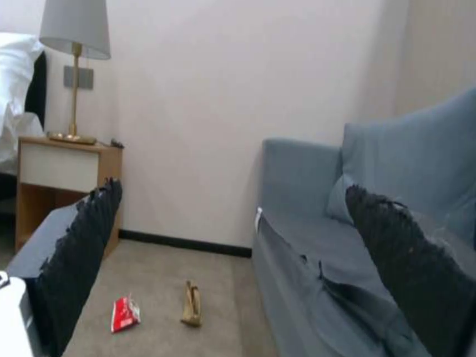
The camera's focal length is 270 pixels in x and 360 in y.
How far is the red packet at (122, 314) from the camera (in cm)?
96.4
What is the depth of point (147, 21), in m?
1.609
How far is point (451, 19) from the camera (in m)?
1.261
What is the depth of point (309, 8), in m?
1.587
